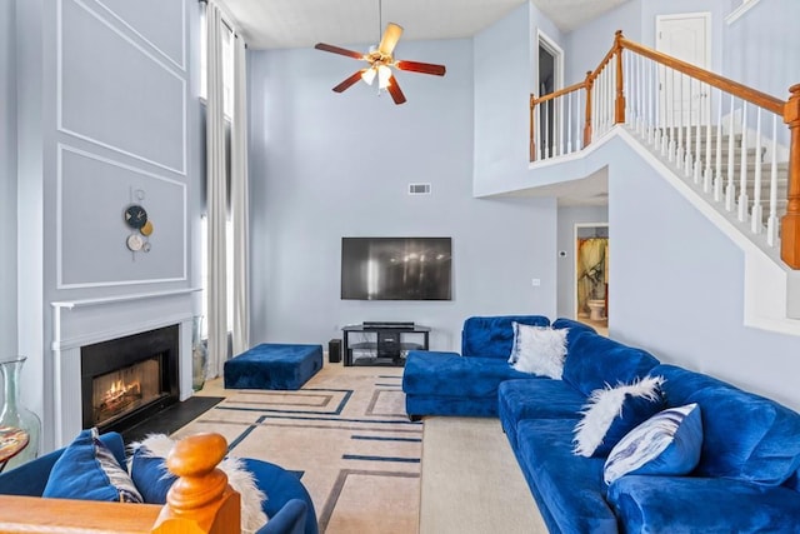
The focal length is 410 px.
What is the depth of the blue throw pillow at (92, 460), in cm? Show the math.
Opposite edges: (42, 495), (141, 496)
Actual span: about 27.6 cm
Apparent span = sqrt((141 - 42)^2 + (496 - 495)^2) = 99 px
Distance from the camera = focal length * actual span / apparent span = 410 * 27.6 / 99 = 114.3 cm
